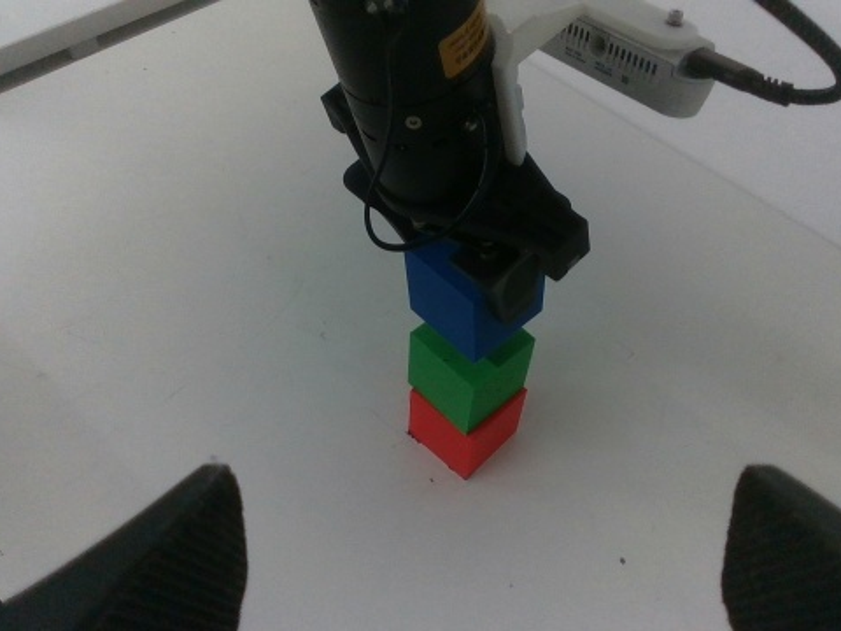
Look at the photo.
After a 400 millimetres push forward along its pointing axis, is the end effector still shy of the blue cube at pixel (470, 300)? No.
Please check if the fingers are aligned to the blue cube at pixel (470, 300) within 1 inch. No.
